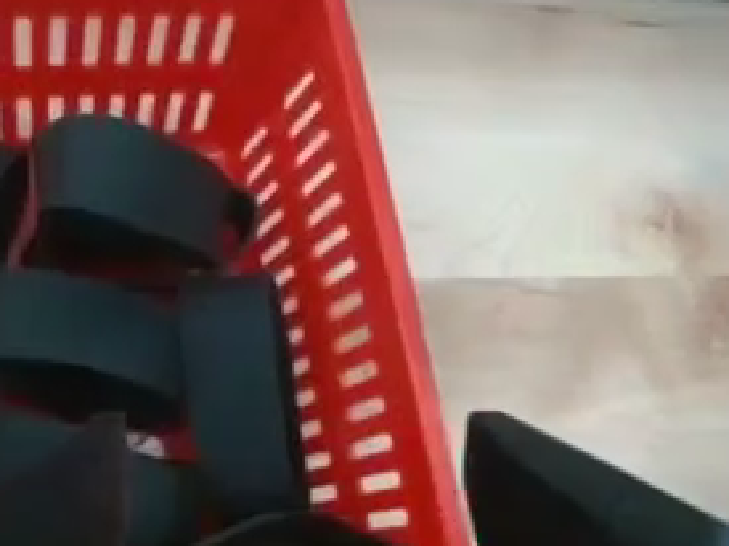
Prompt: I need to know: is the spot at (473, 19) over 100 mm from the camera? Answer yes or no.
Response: Yes

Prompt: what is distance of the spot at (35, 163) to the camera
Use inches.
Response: Around 6.2 in.

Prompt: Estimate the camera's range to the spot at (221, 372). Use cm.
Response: Close to 16.8 cm.

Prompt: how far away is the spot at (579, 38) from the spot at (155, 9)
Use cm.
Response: 15.3 cm or so.

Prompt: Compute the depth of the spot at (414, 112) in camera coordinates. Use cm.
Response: Depth: 24.7 cm.

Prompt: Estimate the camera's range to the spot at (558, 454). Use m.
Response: About 0.094 m from the camera.

